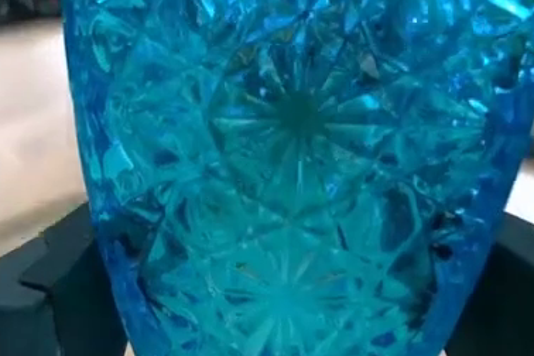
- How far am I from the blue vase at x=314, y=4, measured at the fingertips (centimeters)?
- That's about 5.9 centimeters.
